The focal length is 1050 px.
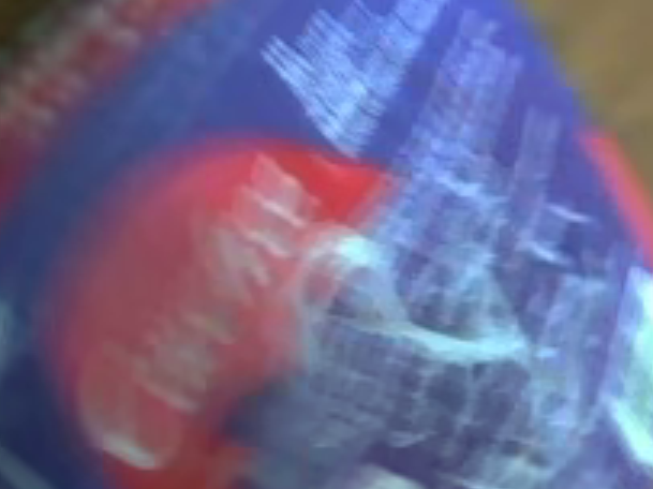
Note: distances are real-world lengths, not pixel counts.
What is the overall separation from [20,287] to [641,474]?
0.374ft

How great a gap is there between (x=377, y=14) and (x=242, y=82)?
0.097 ft

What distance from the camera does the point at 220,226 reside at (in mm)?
112

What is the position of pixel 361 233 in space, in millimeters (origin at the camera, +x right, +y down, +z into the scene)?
(4, -1, 128)

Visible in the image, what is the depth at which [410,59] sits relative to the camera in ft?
0.48

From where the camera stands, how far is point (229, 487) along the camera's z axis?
107mm

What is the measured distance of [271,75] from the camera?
0.12 metres

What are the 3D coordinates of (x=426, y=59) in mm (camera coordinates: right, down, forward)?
(13, -25, 148)

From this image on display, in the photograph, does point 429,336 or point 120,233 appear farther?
point 429,336

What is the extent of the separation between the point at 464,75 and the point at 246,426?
6.8 cm

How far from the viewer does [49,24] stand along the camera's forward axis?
176 mm

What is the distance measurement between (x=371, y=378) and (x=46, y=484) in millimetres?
44

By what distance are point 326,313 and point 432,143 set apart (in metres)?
0.04

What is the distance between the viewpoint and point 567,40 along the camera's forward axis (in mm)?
313

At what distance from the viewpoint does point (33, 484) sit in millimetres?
92

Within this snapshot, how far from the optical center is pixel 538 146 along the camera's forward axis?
0.543ft

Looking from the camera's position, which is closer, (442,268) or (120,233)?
(120,233)

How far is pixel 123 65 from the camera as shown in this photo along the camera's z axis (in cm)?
11.3

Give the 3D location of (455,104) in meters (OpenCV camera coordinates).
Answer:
(0.017, -0.019, 0.151)

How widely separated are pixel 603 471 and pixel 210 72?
8.8 centimetres
